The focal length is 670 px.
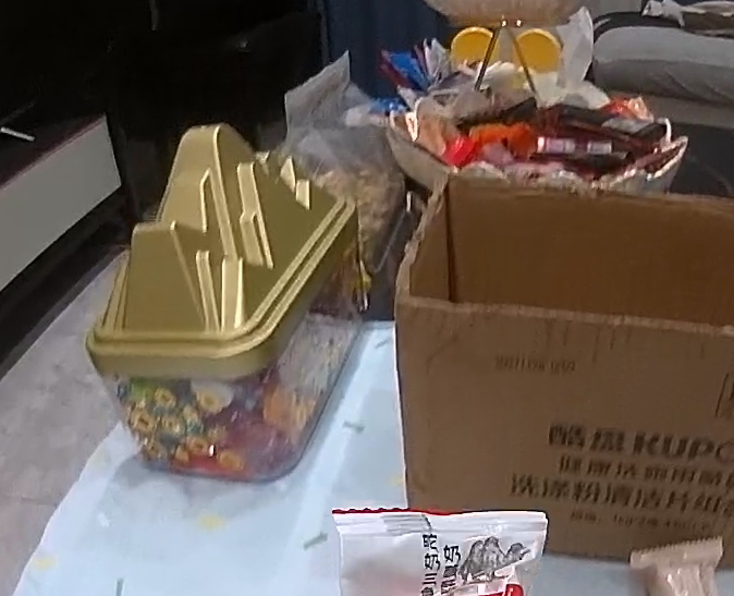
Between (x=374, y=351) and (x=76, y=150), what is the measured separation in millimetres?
1327

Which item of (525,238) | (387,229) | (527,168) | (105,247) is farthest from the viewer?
(105,247)

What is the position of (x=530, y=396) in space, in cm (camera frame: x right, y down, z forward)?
(6.8, 4.0, 27.2)

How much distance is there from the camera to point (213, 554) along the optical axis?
351mm

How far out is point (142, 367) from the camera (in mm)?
366

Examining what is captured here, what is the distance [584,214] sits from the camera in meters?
0.374

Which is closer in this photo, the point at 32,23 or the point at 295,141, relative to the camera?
the point at 295,141

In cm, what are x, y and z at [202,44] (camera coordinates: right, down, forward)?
(-50.2, -78.7, 189.9)

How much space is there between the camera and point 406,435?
0.302 metres

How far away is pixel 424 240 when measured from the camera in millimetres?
329

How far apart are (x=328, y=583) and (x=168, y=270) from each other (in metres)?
0.189

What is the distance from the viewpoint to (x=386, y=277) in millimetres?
613

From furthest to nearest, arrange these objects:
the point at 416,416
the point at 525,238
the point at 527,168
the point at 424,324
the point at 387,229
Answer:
the point at 387,229
the point at 527,168
the point at 525,238
the point at 416,416
the point at 424,324

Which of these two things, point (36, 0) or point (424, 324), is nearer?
point (424, 324)

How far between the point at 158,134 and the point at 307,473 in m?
1.801

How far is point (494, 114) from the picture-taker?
2.211 ft

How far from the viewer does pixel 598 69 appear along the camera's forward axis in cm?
182.6

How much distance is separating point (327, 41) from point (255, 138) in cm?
73.8

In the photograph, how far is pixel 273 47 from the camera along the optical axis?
7.121ft

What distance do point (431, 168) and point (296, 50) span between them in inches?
80.55

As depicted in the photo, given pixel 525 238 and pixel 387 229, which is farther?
pixel 387 229

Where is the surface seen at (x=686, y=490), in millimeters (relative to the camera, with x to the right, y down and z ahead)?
(149, 85, 276)

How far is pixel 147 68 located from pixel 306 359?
1.632 metres
